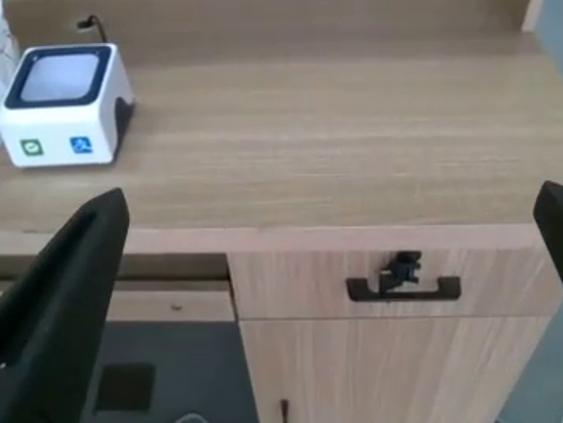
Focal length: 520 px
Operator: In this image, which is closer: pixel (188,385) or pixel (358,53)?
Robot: Pixel (358,53).
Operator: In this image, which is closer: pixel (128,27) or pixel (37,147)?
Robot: Pixel (37,147).
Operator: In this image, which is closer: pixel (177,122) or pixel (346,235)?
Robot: Pixel (346,235).
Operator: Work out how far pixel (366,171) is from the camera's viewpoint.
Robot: Approximately 19.5 inches.
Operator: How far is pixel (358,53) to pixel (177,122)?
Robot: Approximately 9.6 inches.
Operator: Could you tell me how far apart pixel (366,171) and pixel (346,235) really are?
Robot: Approximately 3.1 inches.
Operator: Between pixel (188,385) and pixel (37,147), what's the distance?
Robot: Approximately 29.2 inches.
